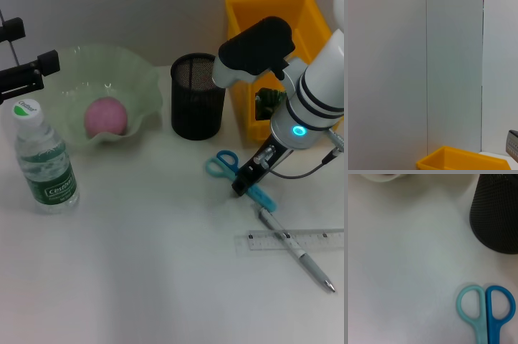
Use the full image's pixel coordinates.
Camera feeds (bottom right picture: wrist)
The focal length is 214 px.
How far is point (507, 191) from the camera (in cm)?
13.4
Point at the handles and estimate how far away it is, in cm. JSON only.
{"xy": [488, 306], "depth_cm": 19.3}
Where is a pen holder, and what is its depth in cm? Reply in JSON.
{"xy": [510, 213], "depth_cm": 15.0}
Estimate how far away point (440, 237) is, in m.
0.216
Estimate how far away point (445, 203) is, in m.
0.227
